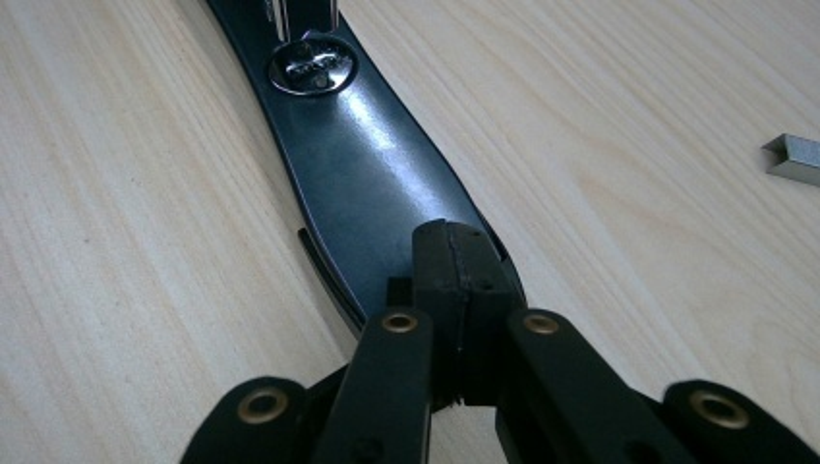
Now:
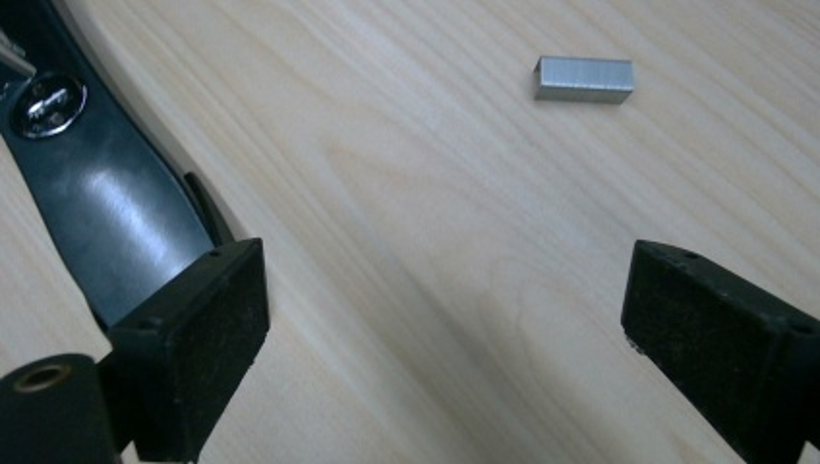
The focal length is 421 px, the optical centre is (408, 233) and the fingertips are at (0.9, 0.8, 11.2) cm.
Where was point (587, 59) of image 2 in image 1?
out of view
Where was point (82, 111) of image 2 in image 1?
[347, 80]
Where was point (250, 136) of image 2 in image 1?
[499, 147]
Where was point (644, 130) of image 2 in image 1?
out of view
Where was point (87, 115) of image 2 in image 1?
[353, 85]
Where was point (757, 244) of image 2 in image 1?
out of view
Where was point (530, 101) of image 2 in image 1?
[763, 173]
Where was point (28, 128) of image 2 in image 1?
[283, 83]
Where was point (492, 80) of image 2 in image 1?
[725, 147]
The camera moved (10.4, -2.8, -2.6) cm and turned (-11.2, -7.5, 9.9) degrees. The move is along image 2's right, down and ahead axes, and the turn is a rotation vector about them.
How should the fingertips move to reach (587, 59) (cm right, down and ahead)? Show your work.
Same point in image 1: out of view, so can't triangulate
Depth by eye ≈ 15.3 cm
Right of the camera = (x − centre x) × depth ÷ focal length = (587 − 408) × 15.3 ÷ 421 = 6.5 cm
Down from the camera = (y − centre y) × depth ÷ focal length = (59 − 233) × 15.3 ÷ 421 = -6.3 cm
From the fingertips = (right, down, depth) − fingertips = (6.5, -6.3, 15.3) − (0.9, 0.8, 11.2) = (5.6, -7.1, 4.1) cm
Between the fingers? no
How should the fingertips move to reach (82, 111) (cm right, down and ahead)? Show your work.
Same point in image 1: (347, 80)
Lens distortion: small
With the camera's turn undone = (347, 80) rotated by (11.2, 7.5, -9.9) degrees = (365, -9)
Parallax in x = 365 − 82 = 283 px
Pixels from centre = 365 − 408 = -43 px
Depth = (focal length × move right − pixels from centre × move ahead) ÷ parallax = (421 × 10.4 − (-43) × (-2.6)) ÷ 283 = (4378.4 − 111.8) ÷ 283 = 4266.6 ÷ 283 = 15.1 cm
Right of the camera = (x − centre x) × depth ÷ focal length = (82 − 408) × 15.1 ÷ 421 = -11.7 cm
Down from the camera = (y − centre y) × depth ÷ focal length = (111 − 233) × 15.1 ÷ 421 = -4.4 cm
From the fingertips = (right, down, depth) − fingertips = (-11.7, -4.4, 15.1) − (0.9, 0.8, 11.2) = (-12.6, -5.2, 3.9) cm
Between the fingers? no
